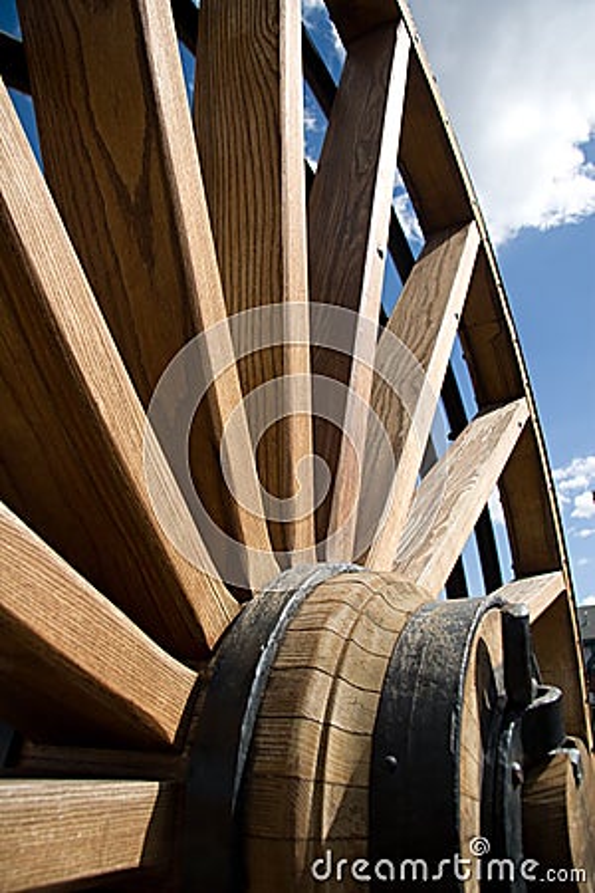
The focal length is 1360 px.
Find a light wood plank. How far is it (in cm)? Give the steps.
Pixel: (352, 256)
Opposite edges: (332, 558), (371, 34)
Span in the image = sqrt((371 - 332)**2 + (558 - 34)**2) = 525 px
True span ~ 65.0 cm
Depth = focal length * true span / span in the image = 1360 * 65.0 / 525 = 168.4 cm
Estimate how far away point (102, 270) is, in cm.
131.8
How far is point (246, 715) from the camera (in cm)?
116.6
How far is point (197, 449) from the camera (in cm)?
130.6
